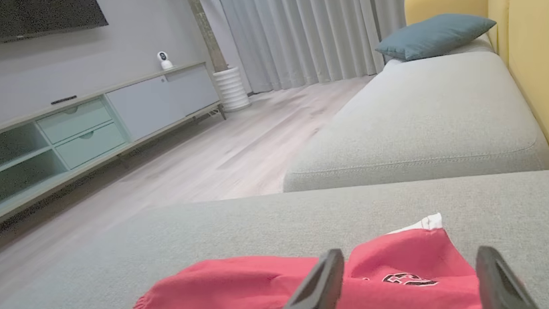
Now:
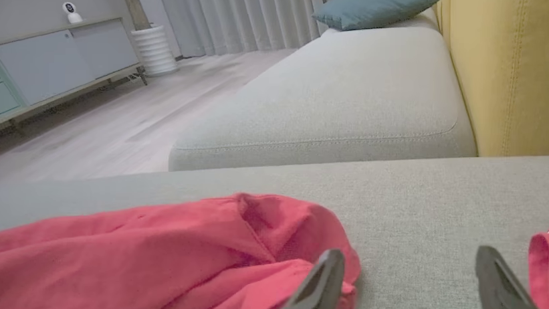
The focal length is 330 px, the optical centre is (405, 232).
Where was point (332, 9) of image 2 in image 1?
[395, 42]
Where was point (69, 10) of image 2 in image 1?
[162, 58]
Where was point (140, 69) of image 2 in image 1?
[219, 105]
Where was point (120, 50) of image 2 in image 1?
[204, 90]
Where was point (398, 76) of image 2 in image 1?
[474, 100]
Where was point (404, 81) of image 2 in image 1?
[480, 104]
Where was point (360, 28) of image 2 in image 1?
[422, 57]
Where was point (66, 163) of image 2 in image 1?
[168, 189]
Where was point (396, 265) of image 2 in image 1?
[531, 254]
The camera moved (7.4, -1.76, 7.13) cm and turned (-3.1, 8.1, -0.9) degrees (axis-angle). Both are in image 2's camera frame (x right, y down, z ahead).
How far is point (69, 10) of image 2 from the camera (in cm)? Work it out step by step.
In image 1: (162, 58)
Lens distortion: too large to triangulate
Depth ≈ 218.4 cm
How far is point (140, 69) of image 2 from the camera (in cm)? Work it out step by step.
In image 1: (219, 105)
Lens distortion: too large to triangulate
Depth ≈ 253.9 cm
